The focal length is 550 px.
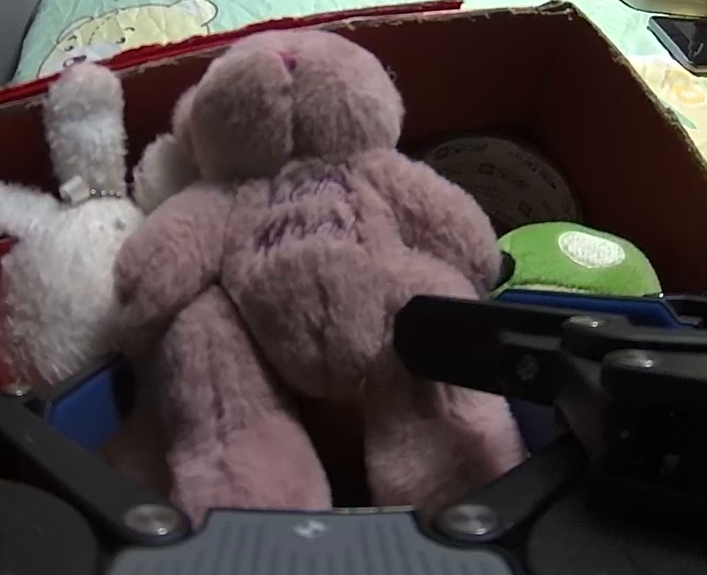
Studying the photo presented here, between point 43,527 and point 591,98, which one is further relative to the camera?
point 591,98

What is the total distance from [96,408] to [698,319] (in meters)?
0.145

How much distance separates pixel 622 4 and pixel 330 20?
1.338ft

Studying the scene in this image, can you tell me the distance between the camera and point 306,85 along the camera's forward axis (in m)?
0.134

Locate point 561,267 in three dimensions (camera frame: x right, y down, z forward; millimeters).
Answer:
(62, -5, 155)

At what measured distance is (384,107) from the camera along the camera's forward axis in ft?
0.475

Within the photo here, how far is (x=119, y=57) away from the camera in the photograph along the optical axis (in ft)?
0.556

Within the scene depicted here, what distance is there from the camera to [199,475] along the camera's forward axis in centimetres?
10.7

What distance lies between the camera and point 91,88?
15.4 centimetres

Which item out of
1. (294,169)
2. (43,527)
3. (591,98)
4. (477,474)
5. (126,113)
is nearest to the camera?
(43,527)

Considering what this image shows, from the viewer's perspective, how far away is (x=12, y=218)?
0.482ft

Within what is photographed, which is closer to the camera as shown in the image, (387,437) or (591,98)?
(387,437)

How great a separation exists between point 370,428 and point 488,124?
175 millimetres

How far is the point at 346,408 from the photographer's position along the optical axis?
0.418 feet

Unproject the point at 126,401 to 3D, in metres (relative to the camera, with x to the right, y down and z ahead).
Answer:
(-0.056, 0.030, 0.126)

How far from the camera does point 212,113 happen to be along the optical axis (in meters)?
0.136

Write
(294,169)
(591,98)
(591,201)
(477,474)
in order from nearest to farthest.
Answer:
(477,474) → (294,169) → (591,98) → (591,201)

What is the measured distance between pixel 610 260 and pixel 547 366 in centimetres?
8.5

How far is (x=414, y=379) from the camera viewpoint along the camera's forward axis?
123 mm

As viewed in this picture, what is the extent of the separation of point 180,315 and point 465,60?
158mm

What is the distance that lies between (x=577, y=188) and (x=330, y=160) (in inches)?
5.81

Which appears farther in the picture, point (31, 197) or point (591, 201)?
point (591, 201)

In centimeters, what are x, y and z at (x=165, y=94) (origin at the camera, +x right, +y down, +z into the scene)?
(-6.8, -6.9, 18.0)
